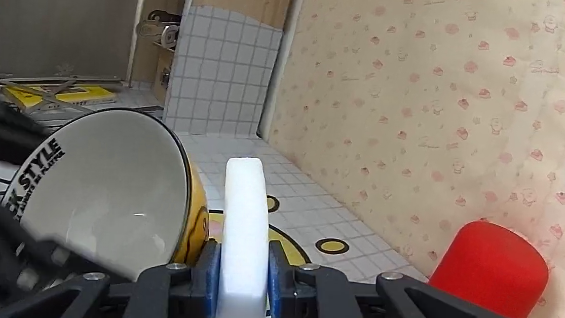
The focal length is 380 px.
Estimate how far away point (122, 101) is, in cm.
52.9
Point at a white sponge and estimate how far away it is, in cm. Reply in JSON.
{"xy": [244, 214], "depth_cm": 12.9}
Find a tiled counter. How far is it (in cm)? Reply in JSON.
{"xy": [295, 194], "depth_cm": 38.0}
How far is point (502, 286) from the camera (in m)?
0.17
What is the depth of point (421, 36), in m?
0.29
